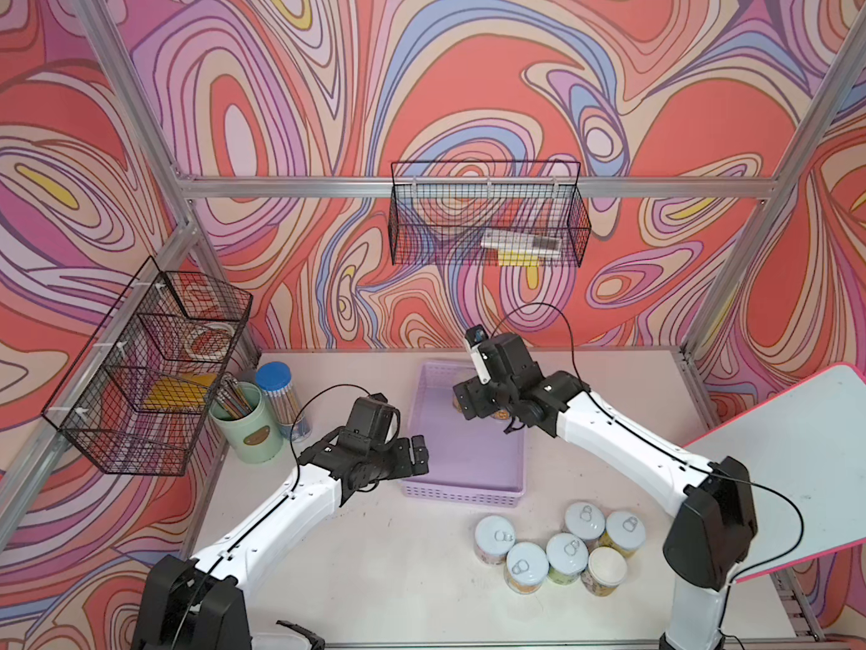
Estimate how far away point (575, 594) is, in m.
0.843
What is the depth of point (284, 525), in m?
0.494
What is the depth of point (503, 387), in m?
0.701
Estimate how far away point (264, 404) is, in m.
0.939
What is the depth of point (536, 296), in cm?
114.8
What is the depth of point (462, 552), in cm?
89.2
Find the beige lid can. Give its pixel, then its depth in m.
(606, 567), 0.798 m
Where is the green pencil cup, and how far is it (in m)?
(238, 410), 0.938 m
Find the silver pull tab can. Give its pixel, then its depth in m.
(586, 521), 0.872 m
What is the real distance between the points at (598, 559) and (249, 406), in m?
0.749
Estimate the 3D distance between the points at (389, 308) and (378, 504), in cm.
49.7
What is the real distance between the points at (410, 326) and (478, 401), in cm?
49.6
